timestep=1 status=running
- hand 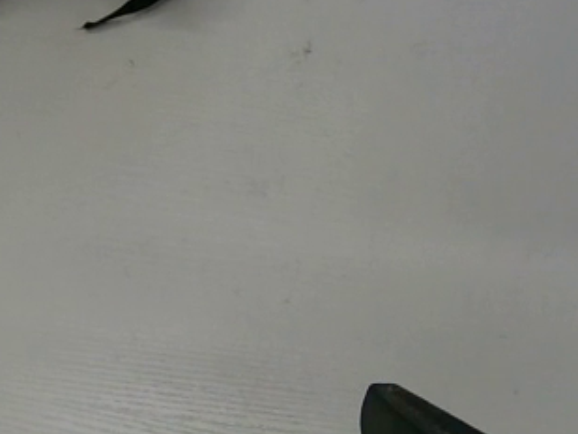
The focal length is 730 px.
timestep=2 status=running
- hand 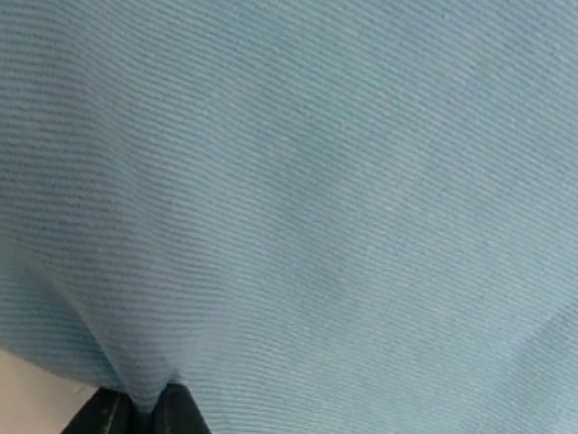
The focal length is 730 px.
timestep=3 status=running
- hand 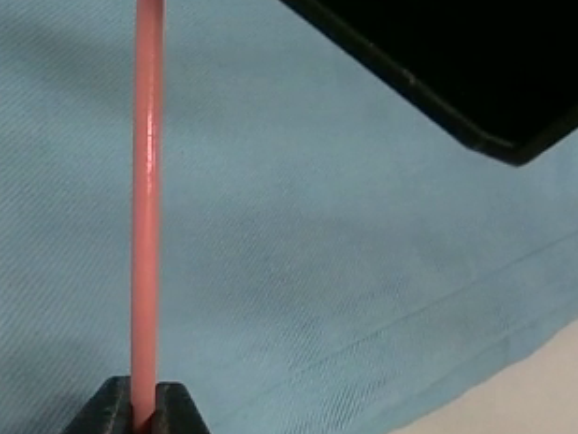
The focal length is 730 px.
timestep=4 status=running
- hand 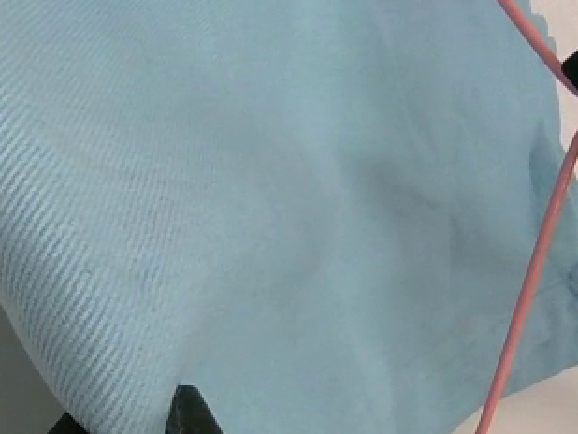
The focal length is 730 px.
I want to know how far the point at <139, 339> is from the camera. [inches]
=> 5.0
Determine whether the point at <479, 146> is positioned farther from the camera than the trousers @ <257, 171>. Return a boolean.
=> True
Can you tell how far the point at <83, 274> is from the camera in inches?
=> 5.0
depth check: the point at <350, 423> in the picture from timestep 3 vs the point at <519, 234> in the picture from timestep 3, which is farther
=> point at <519, 234> in the picture from timestep 3
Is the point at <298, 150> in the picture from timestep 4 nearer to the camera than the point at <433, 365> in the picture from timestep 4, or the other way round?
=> point at <298, 150> in the picture from timestep 4
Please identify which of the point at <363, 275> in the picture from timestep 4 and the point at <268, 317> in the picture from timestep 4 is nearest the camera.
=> point at <268, 317> in the picture from timestep 4
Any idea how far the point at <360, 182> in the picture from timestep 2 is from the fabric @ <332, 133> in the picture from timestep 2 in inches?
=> 0.5
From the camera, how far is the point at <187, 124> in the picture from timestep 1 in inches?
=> 15.3
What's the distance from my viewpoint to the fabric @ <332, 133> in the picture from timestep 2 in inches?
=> 6.1
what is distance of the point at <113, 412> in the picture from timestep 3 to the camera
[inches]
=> 4.5
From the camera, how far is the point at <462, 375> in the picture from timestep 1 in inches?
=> 13.6
